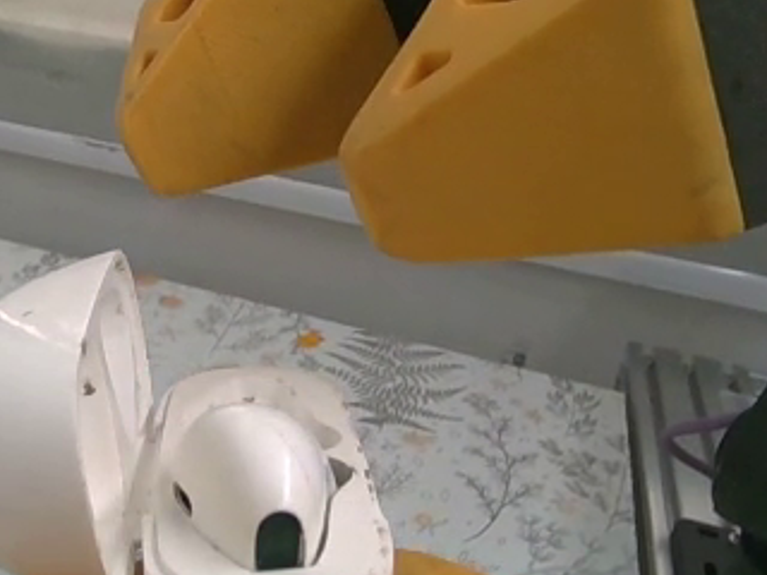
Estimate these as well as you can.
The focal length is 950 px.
which is tinier in reality, the white earbud or the lid?
a) the white earbud
b) the lid
a)
Imagine someone sliding the white earbud over to the lid. Right or left, in the image?
a) left
b) right
a)
